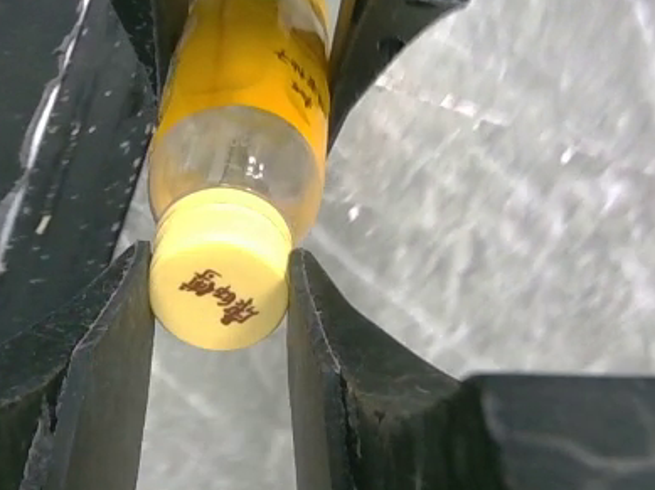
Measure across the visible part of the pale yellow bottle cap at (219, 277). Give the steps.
Real span ~ 3.4 cm
Edges: (213, 349), (227, 190)
Span in the image = sqrt((227 - 213)**2 + (349 - 190)**2) = 160 px
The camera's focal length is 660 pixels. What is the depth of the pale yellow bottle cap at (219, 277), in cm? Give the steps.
Distance from the camera = focal length * real span / span in the image = 660 * 3.4 / 160 = 14.0 cm
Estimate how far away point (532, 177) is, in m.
0.419
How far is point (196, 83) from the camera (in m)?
0.177
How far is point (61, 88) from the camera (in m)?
0.409
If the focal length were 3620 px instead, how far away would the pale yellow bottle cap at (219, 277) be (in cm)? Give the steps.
Distance from the camera = focal length * real span / span in the image = 3620 * 3.4 / 160 = 76.9 cm
